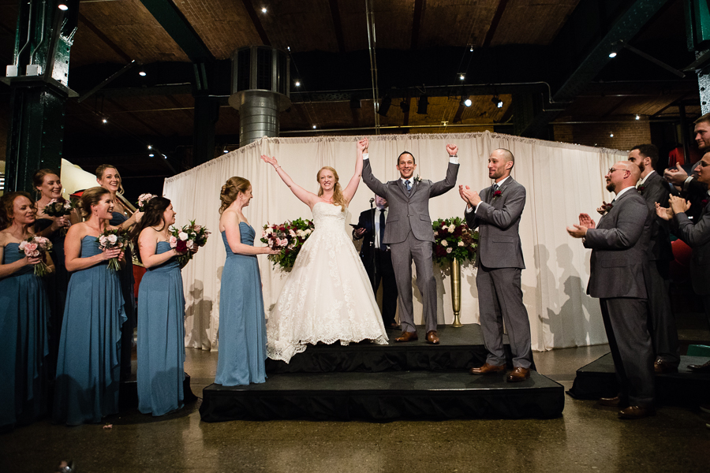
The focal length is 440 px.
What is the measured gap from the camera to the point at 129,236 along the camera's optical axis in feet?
12.1

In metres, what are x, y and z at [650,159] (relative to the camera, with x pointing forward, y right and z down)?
(3.95, 2.63, -0.68)

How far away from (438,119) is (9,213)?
981cm

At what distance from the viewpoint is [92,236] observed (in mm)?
3541

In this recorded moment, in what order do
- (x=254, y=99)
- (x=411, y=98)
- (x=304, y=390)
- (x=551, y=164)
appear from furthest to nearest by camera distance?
(x=411, y=98) > (x=254, y=99) > (x=551, y=164) > (x=304, y=390)

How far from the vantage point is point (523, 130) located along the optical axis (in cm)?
980

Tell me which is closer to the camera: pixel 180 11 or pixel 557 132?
pixel 180 11

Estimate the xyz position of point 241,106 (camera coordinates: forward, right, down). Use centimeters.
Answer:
(838, -214, -246)

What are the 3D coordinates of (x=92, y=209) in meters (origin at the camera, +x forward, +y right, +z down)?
(3.59, -2.12, -0.22)

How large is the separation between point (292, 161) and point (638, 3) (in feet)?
16.7

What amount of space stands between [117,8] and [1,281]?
18.9 feet

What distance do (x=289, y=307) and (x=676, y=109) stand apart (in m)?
11.7

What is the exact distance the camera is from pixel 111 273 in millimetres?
3580

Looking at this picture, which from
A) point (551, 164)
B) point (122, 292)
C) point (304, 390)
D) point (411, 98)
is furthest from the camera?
point (411, 98)

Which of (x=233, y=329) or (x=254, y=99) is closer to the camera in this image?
(x=233, y=329)

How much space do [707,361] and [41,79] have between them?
6681 millimetres

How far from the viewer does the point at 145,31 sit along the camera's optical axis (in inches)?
312

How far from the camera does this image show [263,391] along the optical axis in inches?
129

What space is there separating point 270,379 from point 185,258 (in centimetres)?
122

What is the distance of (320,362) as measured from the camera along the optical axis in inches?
153

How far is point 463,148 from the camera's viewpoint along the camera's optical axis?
6691mm

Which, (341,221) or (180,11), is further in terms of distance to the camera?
(180,11)

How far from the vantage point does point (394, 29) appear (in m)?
7.93
